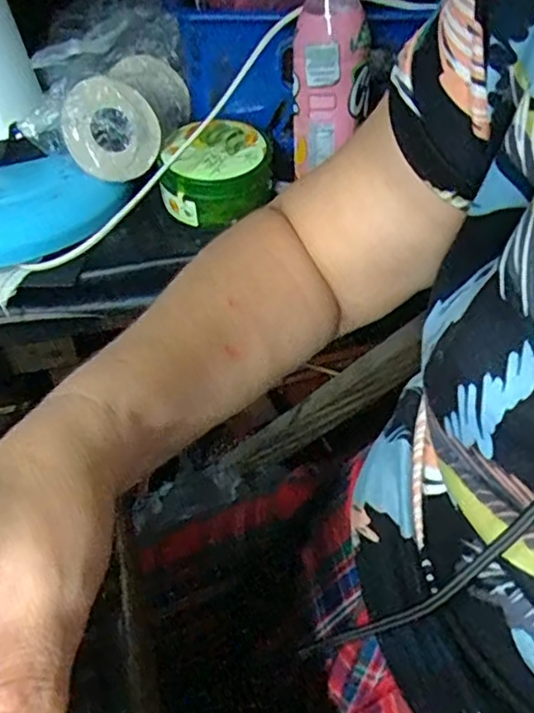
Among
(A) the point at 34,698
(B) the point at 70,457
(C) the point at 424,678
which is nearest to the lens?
(A) the point at 34,698

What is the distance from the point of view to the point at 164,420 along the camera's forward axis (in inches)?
9.87

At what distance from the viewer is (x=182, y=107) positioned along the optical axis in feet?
1.970

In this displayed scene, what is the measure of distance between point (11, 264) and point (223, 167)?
0.198 m

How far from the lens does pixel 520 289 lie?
0.219m

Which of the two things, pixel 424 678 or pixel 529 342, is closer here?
pixel 529 342

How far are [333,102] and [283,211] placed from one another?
0.194 meters

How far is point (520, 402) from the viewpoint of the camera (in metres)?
0.218

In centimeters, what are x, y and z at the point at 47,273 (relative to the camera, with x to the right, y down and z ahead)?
(-18.6, -7.0, 52.9)

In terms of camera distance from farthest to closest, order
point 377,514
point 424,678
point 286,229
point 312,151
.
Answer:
point 312,151
point 286,229
point 377,514
point 424,678

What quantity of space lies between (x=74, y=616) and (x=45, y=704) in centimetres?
2.2

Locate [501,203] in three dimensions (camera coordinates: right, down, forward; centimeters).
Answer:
(8.9, -5.8, 23.6)

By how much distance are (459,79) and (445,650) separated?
21.8cm

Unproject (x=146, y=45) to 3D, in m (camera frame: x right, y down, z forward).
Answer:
(-0.116, -0.301, 0.599)

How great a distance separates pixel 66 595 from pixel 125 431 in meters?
0.069

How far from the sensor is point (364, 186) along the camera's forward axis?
0.973 ft

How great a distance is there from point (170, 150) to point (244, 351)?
32.1 cm

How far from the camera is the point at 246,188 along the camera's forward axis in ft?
1.818

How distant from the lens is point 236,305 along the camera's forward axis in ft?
0.989

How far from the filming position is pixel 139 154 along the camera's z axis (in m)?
0.538

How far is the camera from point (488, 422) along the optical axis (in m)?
0.228

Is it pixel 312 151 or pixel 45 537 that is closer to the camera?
pixel 45 537

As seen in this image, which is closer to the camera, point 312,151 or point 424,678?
point 424,678
